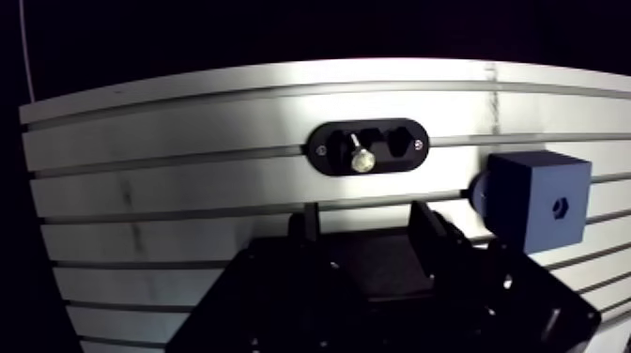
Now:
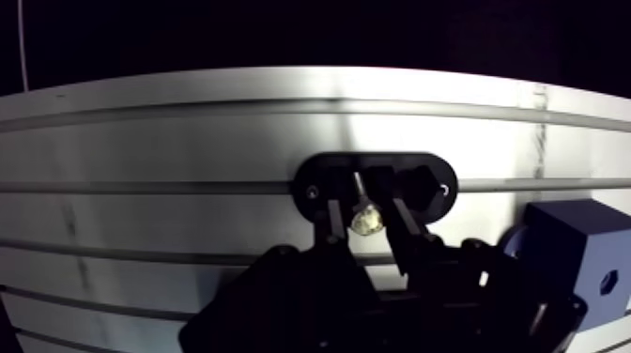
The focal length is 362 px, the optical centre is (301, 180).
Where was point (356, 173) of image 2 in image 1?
[352, 134]
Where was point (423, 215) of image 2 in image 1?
[404, 163]
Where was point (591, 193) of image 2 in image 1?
[544, 145]
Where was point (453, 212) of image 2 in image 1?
[427, 162]
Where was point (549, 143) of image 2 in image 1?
[502, 106]
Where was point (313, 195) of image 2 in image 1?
[322, 153]
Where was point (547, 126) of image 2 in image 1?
[499, 93]
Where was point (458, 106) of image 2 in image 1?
[425, 83]
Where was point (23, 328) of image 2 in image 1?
[72, 299]
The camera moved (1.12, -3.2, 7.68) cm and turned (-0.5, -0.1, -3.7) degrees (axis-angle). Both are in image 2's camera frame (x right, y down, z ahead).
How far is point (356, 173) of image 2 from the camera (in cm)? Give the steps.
Same point in image 1: (352, 134)
Lens distortion: small
Without the rotation = (352, 134) rotated by (0.5, 0.1, 3.7) degrees = (356, 134)
Parallax in y = 134 - 173 = -39 px
Pixels from centre = 134 - 180 = -46 px
Depth = (focal length * move down - pixels from centre * move ahead) / parallax = (362 * (-3.2) - (-46) * 7.68) / (-39) = (-1158.4 - (-353.28)) / (-39) = -805.12 / (-39) = 20.6 cm
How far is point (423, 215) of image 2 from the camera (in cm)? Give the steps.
Same point in image 1: (404, 163)
Lens distortion: small
Without the rotation = (404, 163) rotated by (0.5, 0.1, 3.7) degrees = (406, 167)
Parallax in y = 167 - 215 = -48 px
Pixels from centre = 167 - 180 = -13 px
Depth = (focal length * move down - pixels from centre * move ahead) / parallax = (362 * (-3.2) - (-13) * 7.68) / (-48) = (-1158.4 - (-99.84)) / (-48) = -1058.56 / (-48) = 22.1 cm
